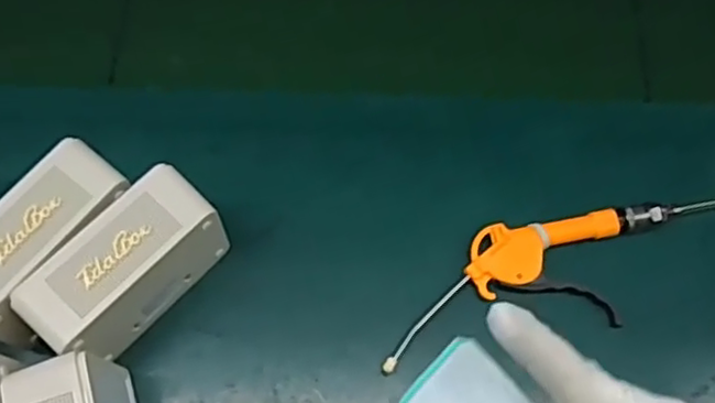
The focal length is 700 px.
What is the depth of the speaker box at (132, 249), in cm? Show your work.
Endpoints: (43, 341), (205, 199)
True size ≈ 15.8 cm
Size in the image = sqrt((205 - 43)^2 + (341 - 199)^2) = 215 px
Distance = focal length * true size / size in the image = 700 * 15.8 / 215 = 51.4 cm
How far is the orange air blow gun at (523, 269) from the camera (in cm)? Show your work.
Endpoints: (382, 373), (680, 208)
True size ≈ 27.4 cm
Size in the image = sqrt((680 - 382)^2 + (373 - 208)^2) = 341 px
Distance = focal length * true size / size in the image = 700 * 27.4 / 341 = 56.2 cm
